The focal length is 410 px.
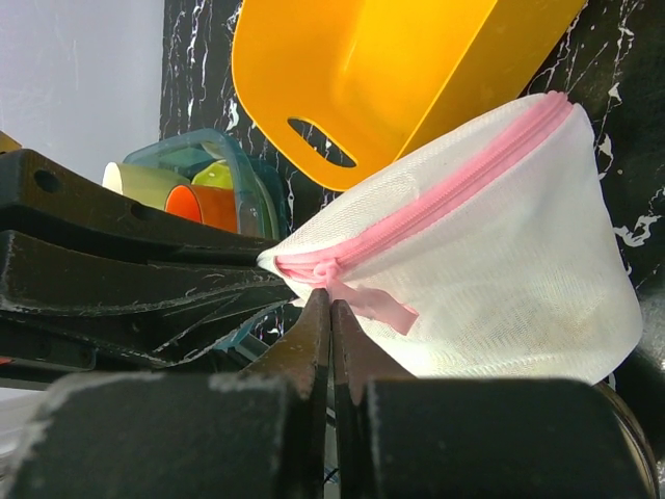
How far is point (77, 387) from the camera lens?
35 millimetres

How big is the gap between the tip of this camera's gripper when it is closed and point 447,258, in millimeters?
50

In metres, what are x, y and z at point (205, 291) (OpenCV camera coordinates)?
(-0.049, 0.014, 0.153)

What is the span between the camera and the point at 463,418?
0.106 feet

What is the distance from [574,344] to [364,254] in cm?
11.8

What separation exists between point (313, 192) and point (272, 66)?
143 millimetres

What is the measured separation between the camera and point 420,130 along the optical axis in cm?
22.7

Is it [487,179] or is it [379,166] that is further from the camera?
[379,166]

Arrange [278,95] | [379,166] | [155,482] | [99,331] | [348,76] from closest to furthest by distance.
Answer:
[155,482], [99,331], [379,166], [278,95], [348,76]

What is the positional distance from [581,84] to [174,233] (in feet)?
0.905

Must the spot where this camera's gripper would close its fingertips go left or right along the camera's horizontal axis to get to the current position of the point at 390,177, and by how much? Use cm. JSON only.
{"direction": "right", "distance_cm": 2.1}

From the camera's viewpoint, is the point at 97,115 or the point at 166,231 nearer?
the point at 166,231

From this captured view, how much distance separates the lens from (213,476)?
0.033 metres

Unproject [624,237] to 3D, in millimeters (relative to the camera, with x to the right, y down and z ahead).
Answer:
(187, -11, 261)

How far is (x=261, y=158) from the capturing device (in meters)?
0.517

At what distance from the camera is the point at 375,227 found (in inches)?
5.67

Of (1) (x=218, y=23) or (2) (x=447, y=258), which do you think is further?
(1) (x=218, y=23)

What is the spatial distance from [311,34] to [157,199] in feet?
1.109

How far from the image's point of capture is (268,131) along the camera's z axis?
12.63 inches

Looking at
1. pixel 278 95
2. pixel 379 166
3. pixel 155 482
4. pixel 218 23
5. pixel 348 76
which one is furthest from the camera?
pixel 218 23

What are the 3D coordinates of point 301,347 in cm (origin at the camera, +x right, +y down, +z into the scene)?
(-0.8, 2.2, 9.5)

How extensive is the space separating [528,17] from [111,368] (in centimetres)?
26.9

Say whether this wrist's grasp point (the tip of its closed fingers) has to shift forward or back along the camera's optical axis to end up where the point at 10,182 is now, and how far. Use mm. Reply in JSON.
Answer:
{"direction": "back", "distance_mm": 32}

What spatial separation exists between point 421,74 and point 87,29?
0.598m

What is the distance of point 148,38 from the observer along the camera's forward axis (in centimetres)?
70.5

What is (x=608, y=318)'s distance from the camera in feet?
0.634

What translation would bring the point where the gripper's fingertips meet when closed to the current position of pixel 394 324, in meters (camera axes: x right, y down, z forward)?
(0.025, 0.009, 0.014)
